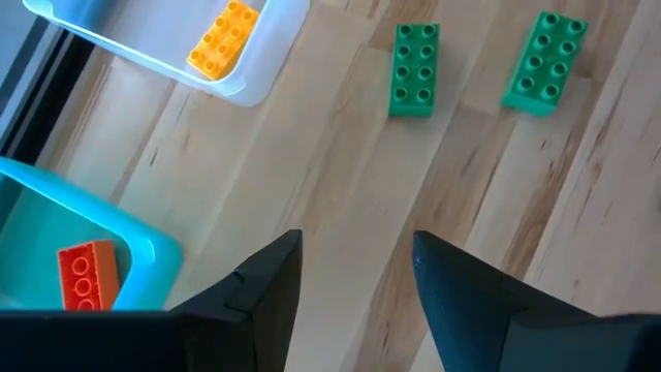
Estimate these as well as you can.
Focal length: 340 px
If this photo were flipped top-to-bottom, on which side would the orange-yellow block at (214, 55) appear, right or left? left
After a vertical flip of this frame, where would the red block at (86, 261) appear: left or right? left
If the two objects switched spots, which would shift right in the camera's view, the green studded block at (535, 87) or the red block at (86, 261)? the red block
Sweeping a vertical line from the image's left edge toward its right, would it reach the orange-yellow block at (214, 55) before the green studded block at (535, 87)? yes
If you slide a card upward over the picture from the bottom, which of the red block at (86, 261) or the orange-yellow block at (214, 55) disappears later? the orange-yellow block
